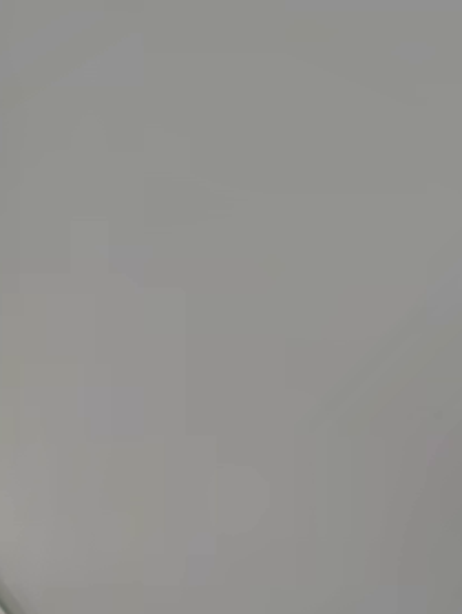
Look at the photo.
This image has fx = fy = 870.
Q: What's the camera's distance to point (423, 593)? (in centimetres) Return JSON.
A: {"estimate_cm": 30.4}
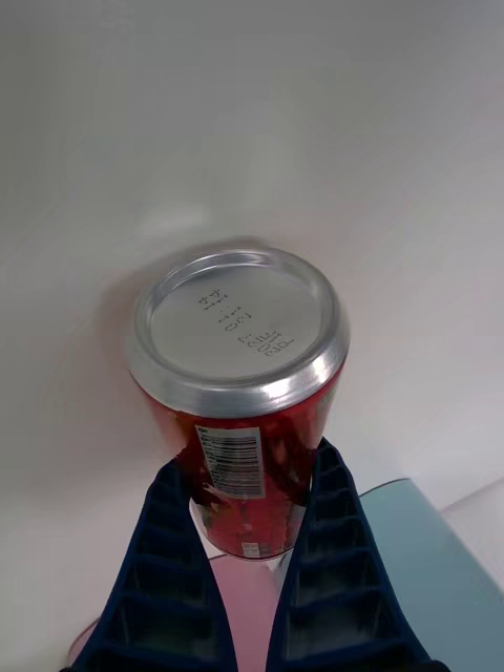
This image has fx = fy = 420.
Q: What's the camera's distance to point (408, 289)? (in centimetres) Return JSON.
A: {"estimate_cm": 16.8}
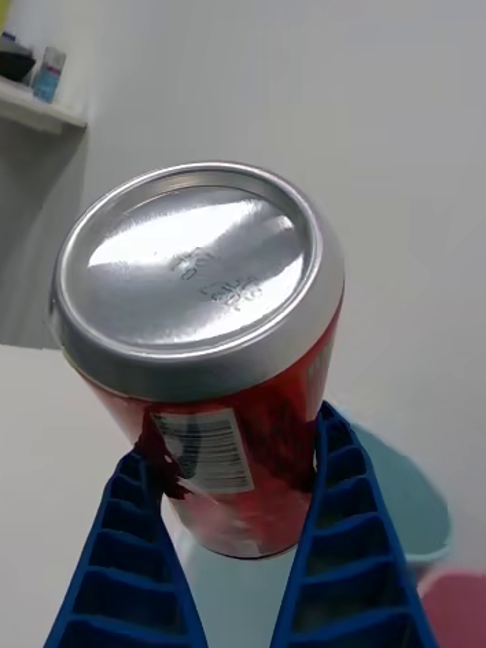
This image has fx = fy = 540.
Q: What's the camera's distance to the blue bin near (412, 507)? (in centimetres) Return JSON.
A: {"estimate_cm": 42.3}
